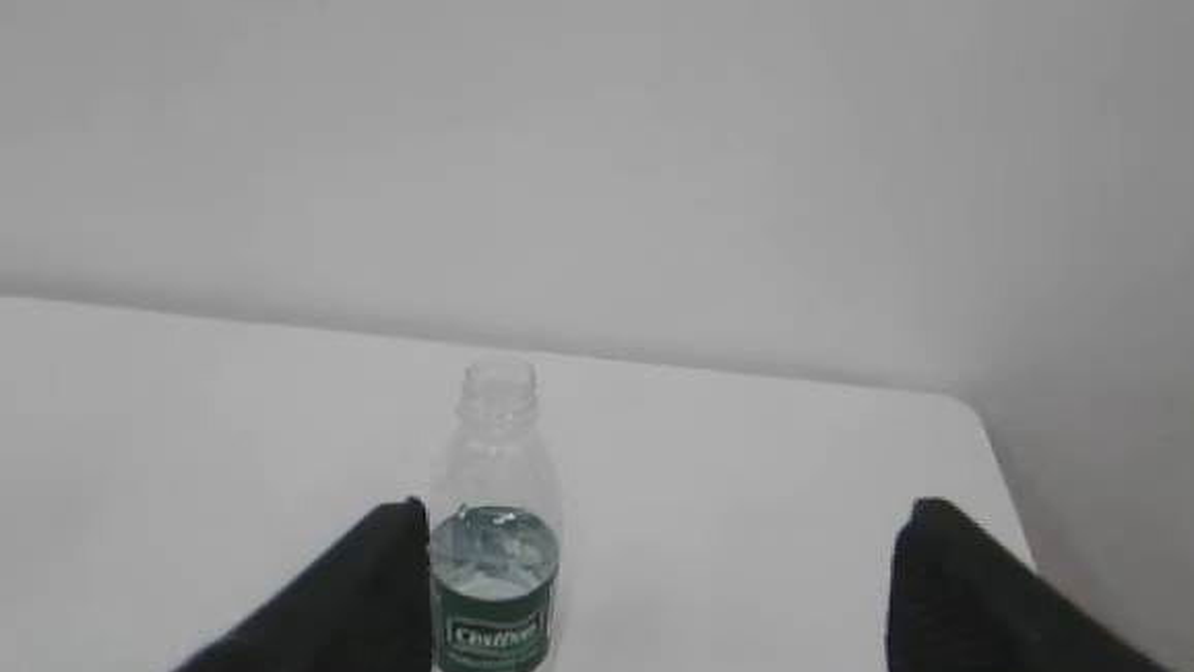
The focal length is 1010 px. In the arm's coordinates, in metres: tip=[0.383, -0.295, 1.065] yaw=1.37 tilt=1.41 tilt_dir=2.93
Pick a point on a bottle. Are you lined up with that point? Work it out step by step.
Bottle: at (492, 493)
Going straight down, the gripper lands: below the image
Offset right in the image: about -0.041 m
Offset up in the image: about 0.223 m
Image right, in the arm's axes = (cos(yaw), sin(yaw)) = (cos(1.37), sin(1.37)) = (0.199, 0.980)
Image up, in the arm's axes = (-sin(yaw), cos(yaw)) = (-0.980, 0.199)
Move = offset right * image right + offset up * image up = -0.041 * (0.199, 0.980) + 0.223 * (-0.980, 0.199) = (-0.227, 0.004) m
Target = tip + move = (0.383, -0.295) + (-0.227, 0.004) = (0.156, -0.291) m
Length of the move = sqrt((-0.227)^2 + 0.004^2) = 0.227 m
Lined up (within 0.02 m)? 0.227 >= 0.02, so no
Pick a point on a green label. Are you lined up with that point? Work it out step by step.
Green label: at (492, 644)
Going straight down, the gripper lands: below the image
Offset right in the image: about -0.037 m
Offset up in the image: about 0.202 m
Image right, in the arm's axes = (cos(yaw), sin(yaw)) = (cos(1.37), sin(1.37)) = (0.199, 0.980)
Image up, in the arm's axes = (-sin(yaw), cos(yaw)) = (-0.980, 0.199)
Move = offset right * image right + offset up * image up = -0.037 * (0.199, 0.980) + 0.202 * (-0.980, 0.199) = (-0.205, 0.004) m
Target = tip + move = (0.383, -0.295) + (-0.205, 0.004) = (0.178, -0.291) m
Length of the move = sqrt((-0.205)^2 + 0.004^2) = 0.205 m
Lined up (within 0.02 m)? 0.205 >= 0.02, so no
